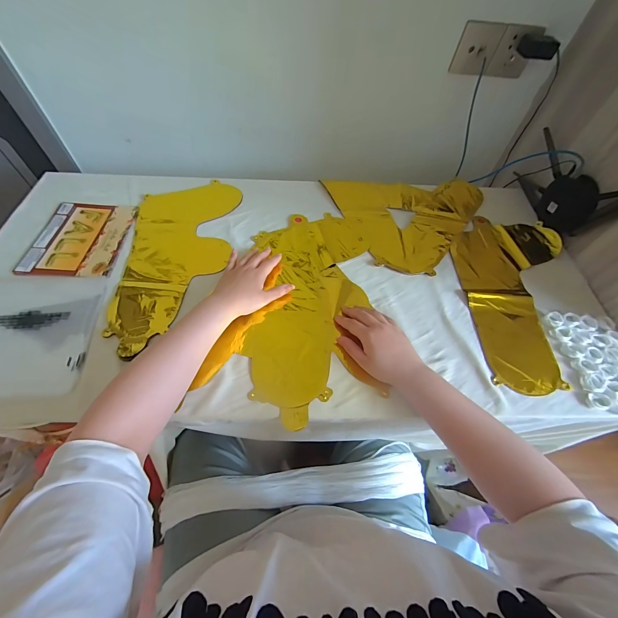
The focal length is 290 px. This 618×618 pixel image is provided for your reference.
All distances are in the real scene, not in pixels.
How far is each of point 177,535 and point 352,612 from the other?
0.430 meters

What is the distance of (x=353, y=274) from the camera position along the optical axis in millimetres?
574

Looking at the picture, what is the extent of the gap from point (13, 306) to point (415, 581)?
67.1 centimetres

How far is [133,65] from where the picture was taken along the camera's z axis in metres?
0.859

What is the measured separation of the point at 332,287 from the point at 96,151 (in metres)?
0.856

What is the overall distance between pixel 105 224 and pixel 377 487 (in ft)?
2.456

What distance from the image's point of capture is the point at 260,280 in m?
0.513

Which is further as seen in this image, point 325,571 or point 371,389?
point 371,389

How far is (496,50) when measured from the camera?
63.3cm

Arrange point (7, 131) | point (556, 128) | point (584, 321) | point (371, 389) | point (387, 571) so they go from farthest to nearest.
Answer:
point (7, 131) > point (556, 128) > point (584, 321) > point (371, 389) > point (387, 571)

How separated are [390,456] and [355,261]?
1.319 ft

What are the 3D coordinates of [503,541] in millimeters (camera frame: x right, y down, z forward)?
(219, 262, 332)

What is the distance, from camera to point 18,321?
47.8 cm

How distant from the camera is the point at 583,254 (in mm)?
592

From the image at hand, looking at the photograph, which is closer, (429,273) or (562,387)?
(562,387)

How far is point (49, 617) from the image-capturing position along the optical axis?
0.599ft

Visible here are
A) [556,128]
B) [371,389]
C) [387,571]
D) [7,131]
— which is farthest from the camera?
[7,131]

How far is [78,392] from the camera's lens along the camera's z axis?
0.432m

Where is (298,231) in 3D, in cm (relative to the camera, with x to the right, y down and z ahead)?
(-2.3, -16.7, 63.2)

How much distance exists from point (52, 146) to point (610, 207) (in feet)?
4.267

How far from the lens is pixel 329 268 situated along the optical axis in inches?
22.92

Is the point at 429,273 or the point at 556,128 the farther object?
the point at 556,128

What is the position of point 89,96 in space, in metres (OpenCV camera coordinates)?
(-0.605, -0.584, 0.811)
